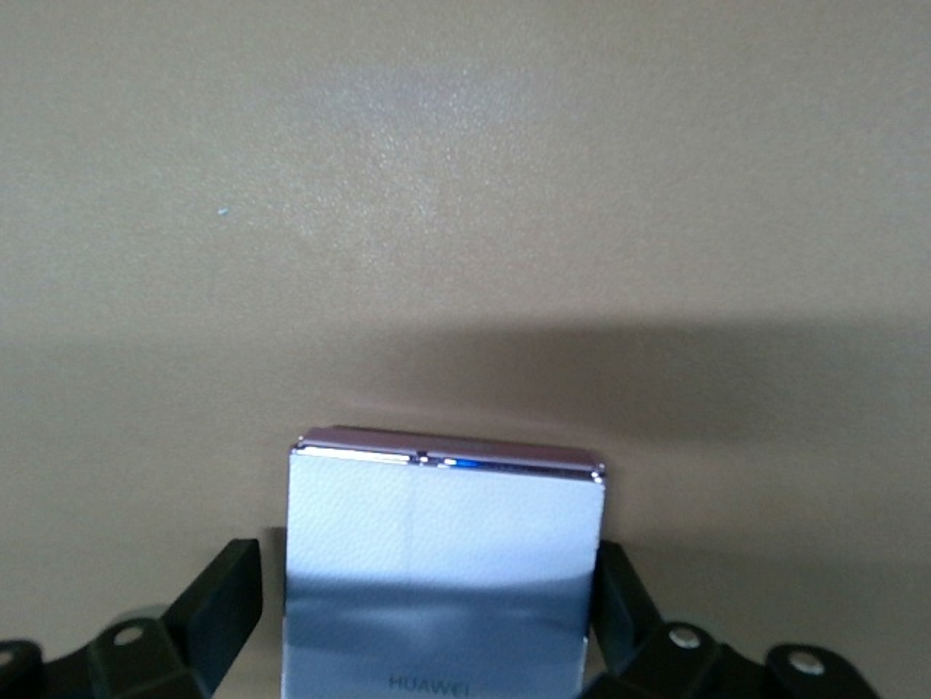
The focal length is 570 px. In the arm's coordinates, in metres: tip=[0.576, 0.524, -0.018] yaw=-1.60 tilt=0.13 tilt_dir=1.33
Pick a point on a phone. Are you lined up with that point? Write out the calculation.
Phone: at (445, 575)
Going straight down, the gripper lands at: (432, 556)
Offset right in the image ≈ 0.010 m
Offset up in the image ≈ 0.011 m (measured parallel to the ground, though from here the point appears below the landing spot)
Image right, in the arm's axes = (cos(yaw), sin(yaw)) = (cos(-1.60), sin(-1.60)) = (-0.029, -1.000)
Image up, in the arm's axes = (-sin(yaw), cos(yaw)) = (1.000, -0.029)
Move = offset right × image right + offset up × image up = 0.010 × (-0.029, -1.000) + 0.011 × (1.000, -0.029) = (0.011, -0.010) m
Target = tip + move = (0.576, 0.524) + (0.011, -0.010) = (0.587, 0.514) m
Length of the move = √(0.011² + (-0.010)²) = 0.015 m
Lined up (within 0.02 m)? 0.015 < 0.02, so yes
